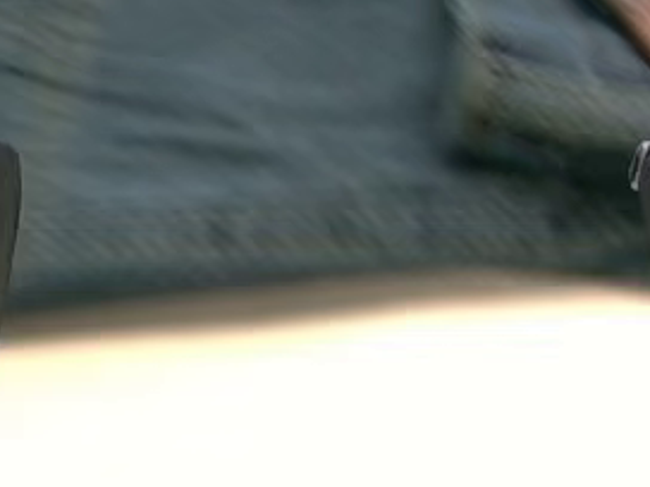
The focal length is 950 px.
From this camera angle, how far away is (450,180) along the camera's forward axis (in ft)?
0.646

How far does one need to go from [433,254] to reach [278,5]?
0.087 metres

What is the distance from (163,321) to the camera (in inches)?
7.09

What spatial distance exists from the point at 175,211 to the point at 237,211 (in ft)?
0.041

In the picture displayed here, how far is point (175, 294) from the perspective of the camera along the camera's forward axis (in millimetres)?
183

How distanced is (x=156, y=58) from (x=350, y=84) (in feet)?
0.156

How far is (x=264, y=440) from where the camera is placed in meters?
0.169

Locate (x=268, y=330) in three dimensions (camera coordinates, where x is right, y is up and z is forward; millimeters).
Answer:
(-11, -16, 180)

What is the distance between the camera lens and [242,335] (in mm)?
179

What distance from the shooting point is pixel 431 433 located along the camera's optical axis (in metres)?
0.173

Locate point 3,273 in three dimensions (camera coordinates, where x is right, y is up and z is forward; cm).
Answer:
(-3.3, -0.3, 9.5)

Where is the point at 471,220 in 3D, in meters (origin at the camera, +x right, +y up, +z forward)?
(0.029, 0.005, 0.191)

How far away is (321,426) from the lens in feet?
0.564

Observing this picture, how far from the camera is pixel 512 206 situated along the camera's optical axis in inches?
7.58

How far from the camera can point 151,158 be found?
20.3 centimetres
